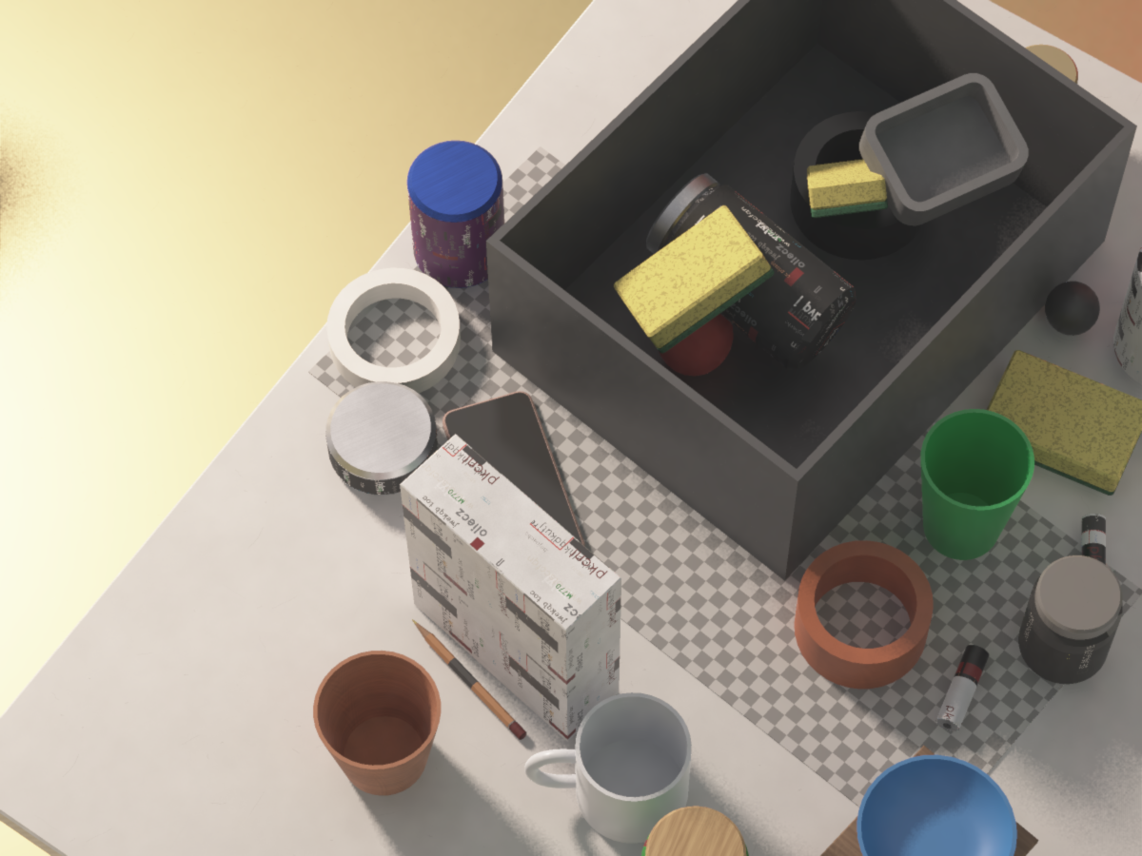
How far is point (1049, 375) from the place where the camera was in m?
2.440

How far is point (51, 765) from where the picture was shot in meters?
2.328

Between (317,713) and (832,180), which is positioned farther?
(832,180)

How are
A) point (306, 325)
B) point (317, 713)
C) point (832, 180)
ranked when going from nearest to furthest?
point (317, 713)
point (832, 180)
point (306, 325)

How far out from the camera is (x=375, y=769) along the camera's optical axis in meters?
2.232

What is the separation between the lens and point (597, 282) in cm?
250.9

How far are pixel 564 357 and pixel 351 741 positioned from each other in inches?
13.02

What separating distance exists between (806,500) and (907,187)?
11.05 inches

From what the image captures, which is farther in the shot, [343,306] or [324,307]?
[324,307]

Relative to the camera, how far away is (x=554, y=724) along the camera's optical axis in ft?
7.636

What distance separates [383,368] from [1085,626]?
579mm

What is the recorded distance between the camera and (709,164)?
8.399 ft

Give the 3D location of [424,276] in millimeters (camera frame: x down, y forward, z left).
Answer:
(-120, 2489, 115)

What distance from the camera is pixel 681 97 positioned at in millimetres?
2446

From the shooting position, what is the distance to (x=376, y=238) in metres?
3.257

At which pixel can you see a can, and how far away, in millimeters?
(380,437), 2411 millimeters

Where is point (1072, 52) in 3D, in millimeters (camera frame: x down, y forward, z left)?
(-311, 2613, -415)

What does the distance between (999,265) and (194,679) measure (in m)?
0.673

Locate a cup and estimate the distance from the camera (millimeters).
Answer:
(378, 719), 2339 millimeters
